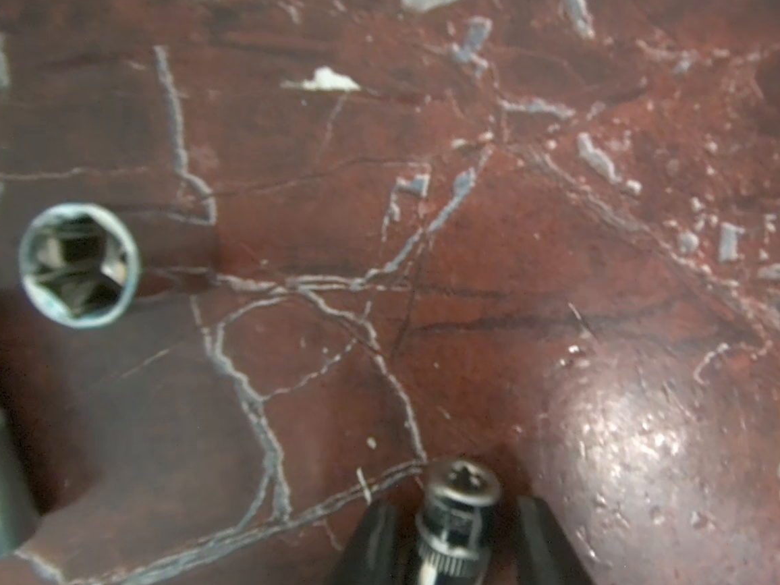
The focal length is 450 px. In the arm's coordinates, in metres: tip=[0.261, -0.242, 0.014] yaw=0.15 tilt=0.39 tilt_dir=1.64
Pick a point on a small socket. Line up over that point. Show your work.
Small socket: pixel (449, 540)
Where the gripper would land: (454, 517)
Gap right in the image ≈ 0.000 m
Gap up in the image ≈ -0.001 m
Image right, in the arm's axes = (cos(yaw), sin(yaw)) = (cos(0.15), sin(0.15)) = (0.989, 0.149)
Image up, in the arm's axes = (-sin(yaw), cos(yaw)) = (-0.149, 0.989)
Move = gap right * image right + gap up * image up = 0.000 * (0.989, 0.149) + (-0.001) * (-0.149, 0.989) = (0.000, -0.001) m
New position = tip + move = (0.261, -0.242) + (0.000, -0.001) = (0.261, -0.243) m
Distance to move = sqrt(0.000^2 + (-0.001)^2) = 0.001 m
Already lined up (within 0.02 m)? 0.001 < 0.02, so yes
